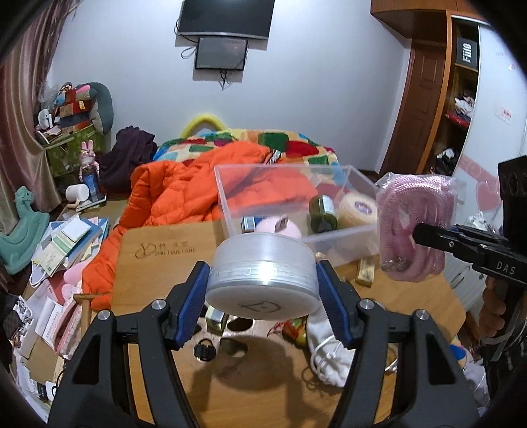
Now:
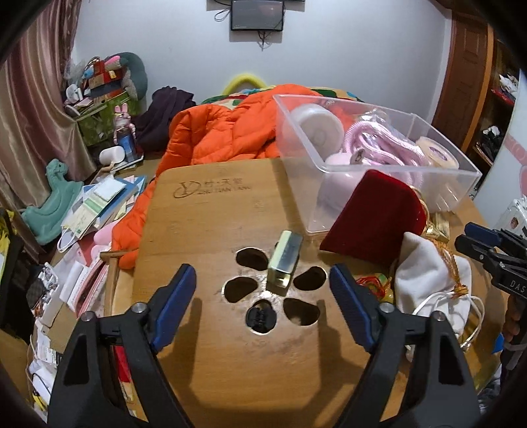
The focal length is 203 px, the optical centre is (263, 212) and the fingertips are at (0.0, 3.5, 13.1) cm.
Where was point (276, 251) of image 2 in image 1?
[209, 306]
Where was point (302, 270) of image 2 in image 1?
[232, 318]
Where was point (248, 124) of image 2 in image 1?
[197, 186]
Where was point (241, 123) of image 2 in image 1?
[192, 185]
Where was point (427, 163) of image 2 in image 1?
[347, 223]
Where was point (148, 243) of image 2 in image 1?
[117, 295]
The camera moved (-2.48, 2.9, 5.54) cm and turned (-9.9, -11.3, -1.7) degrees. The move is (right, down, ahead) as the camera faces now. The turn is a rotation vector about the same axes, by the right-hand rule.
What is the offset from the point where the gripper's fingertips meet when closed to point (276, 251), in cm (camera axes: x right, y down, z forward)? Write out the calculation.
Match in image 1: (209, 306)
Lens distortion: too large to triangulate
Estimated depth ~ 13.7 cm
Right of the camera = (x - centre x) * depth / focal length = (276 - 263) * 13.7 / 203 = 0.9 cm
Down from the camera = (y - centre y) * depth / focal length = (251 - 212) * 13.7 / 203 = 2.6 cm
From the fingertips = (right, down, depth) - fingertips = (0.9, 2.6, 13.7) - (0.0, 3.5, 13.1) = (0.9, -0.9, 0.6) cm
Would the fingertips close on that exact spot? maybe
